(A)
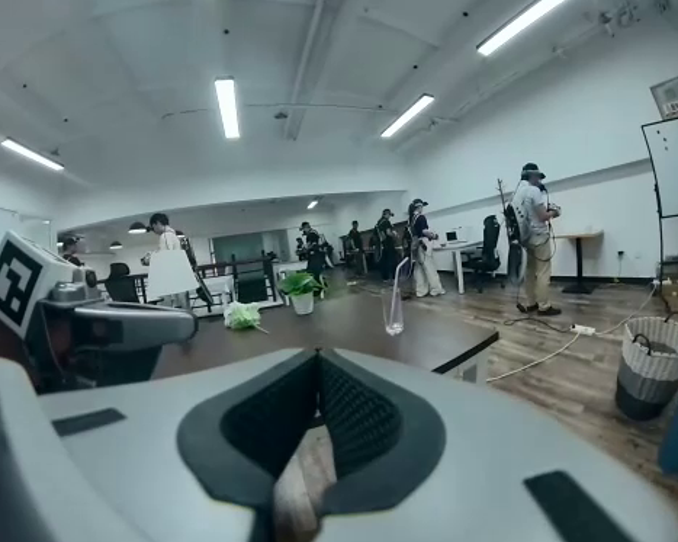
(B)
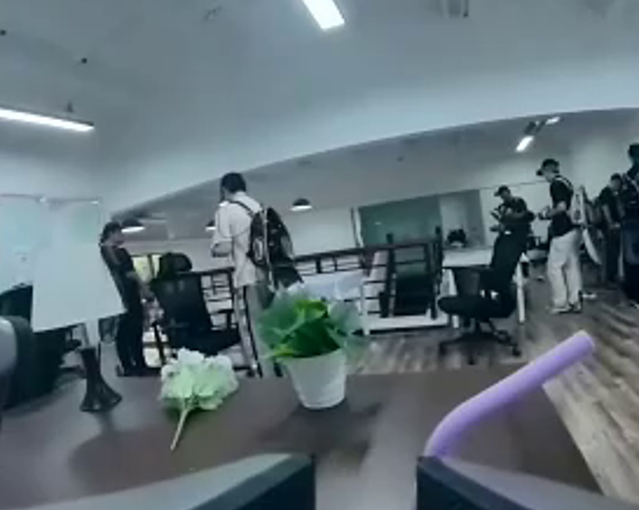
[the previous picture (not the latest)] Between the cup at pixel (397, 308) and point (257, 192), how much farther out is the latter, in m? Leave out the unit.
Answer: 3.24
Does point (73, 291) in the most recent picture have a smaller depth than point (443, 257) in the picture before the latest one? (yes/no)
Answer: Yes
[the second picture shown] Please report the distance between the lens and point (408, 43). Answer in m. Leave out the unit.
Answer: 3.55
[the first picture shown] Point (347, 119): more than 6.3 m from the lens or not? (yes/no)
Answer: No
